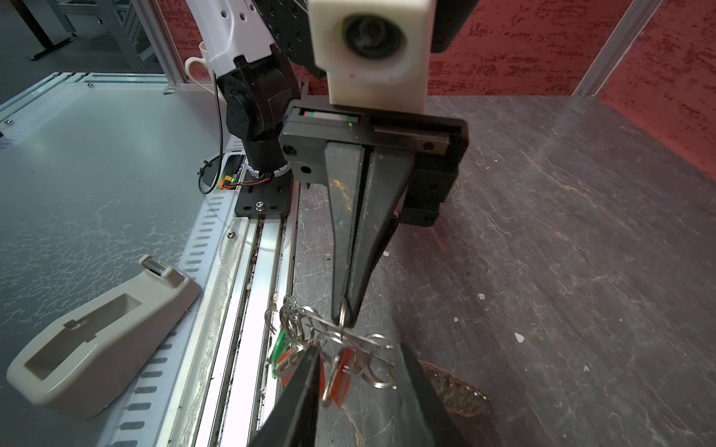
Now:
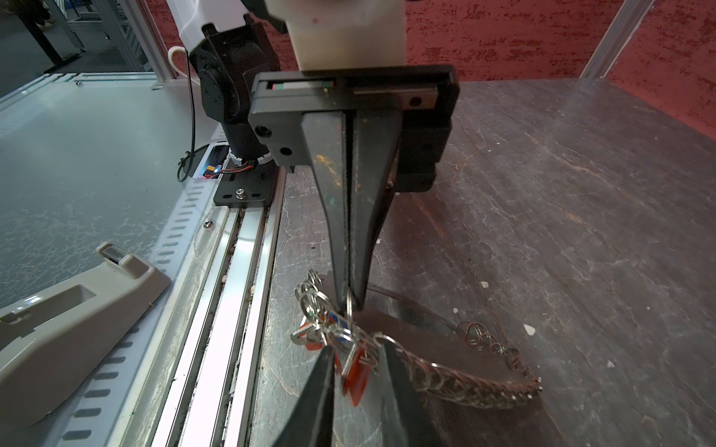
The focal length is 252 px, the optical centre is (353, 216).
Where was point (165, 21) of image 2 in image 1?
[177, 27]
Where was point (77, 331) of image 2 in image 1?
[130, 336]
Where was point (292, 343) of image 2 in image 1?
hidden
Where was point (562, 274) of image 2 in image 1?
[549, 288]
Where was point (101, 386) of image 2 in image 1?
[149, 383]
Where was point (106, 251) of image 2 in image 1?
[147, 263]
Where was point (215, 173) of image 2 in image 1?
[232, 184]
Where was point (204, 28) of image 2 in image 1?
[235, 59]
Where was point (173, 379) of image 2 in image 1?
[212, 378]
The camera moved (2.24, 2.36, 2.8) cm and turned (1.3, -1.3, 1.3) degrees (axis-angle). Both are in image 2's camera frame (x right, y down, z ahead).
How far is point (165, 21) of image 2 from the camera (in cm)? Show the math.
Same point in image 1: (177, 27)
Lens distortion: small, but non-square pixels can throw off triangulation
Depth by eye ≈ 50.1 cm
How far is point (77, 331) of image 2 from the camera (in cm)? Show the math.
Same point in image 1: (130, 336)
Lens distortion: small
Corrected for the turn = (130, 336) rotated by (-1.3, 1.3, -1.3) degrees = (140, 346)
Shift in x = 140 - 77 = 63 px
Pixels from centre = 140 - 353 = -213 px
Depth = (focal length · move right - pixels from centre · move ahead) / shift = (252 · 2.24 - (-213) · 2.8) / 63 = (564.48 - (-596.4)) / 63 = 1160.88 / 63 = 18.4 cm
